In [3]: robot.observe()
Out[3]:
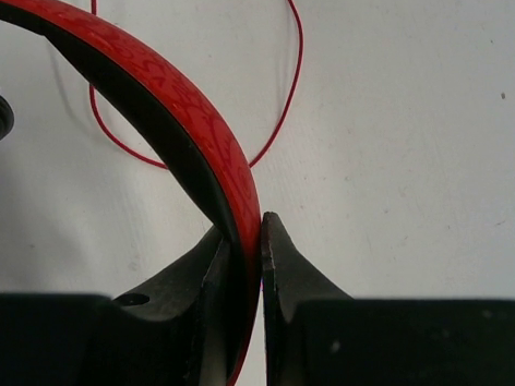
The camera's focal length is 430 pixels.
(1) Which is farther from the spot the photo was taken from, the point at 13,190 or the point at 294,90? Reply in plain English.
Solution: The point at 294,90 is farther.
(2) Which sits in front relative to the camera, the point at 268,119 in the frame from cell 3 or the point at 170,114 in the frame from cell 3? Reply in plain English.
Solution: Should be the point at 170,114 in the frame from cell 3.
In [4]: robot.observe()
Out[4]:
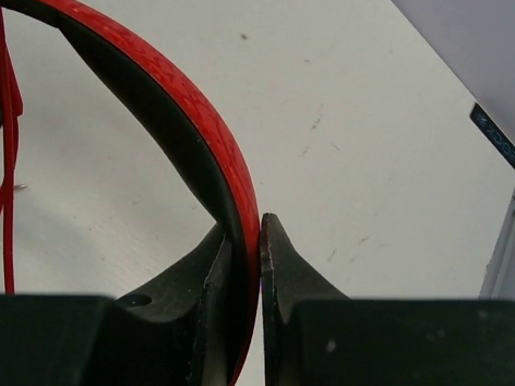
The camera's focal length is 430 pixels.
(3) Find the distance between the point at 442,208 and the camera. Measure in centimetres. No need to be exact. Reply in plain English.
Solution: That's 49 cm.
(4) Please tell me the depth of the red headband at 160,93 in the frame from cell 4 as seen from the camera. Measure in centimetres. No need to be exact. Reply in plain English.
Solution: It's 11 cm away.
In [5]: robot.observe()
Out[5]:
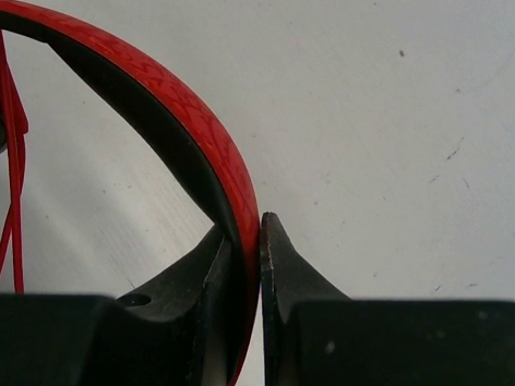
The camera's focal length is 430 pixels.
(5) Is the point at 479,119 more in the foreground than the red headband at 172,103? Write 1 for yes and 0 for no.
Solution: 0
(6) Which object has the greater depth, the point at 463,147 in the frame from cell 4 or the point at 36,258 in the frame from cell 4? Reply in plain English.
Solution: the point at 463,147 in the frame from cell 4
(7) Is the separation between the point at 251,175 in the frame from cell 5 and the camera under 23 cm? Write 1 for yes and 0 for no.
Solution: 0
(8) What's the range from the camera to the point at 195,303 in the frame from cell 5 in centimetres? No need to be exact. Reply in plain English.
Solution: Maybe 8 cm.
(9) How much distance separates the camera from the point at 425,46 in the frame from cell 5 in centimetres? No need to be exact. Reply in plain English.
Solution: It's 43 cm away.
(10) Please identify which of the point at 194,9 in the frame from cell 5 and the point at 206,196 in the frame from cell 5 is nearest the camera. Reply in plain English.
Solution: That's the point at 206,196 in the frame from cell 5.
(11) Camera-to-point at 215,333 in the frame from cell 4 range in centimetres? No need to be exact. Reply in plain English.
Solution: It's roughly 9 cm from the lens.
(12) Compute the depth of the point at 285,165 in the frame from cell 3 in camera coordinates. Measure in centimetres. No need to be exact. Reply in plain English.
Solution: It's roughly 35 cm from the lens.
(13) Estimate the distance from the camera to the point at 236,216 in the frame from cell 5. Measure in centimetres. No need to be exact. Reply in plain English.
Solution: The camera is 11 cm from the point at 236,216 in the frame from cell 5.
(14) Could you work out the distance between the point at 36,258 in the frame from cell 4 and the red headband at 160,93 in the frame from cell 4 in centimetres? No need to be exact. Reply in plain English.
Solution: Best guess: 24 cm.
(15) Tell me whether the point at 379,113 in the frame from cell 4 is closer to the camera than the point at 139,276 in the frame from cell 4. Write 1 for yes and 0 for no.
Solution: 0
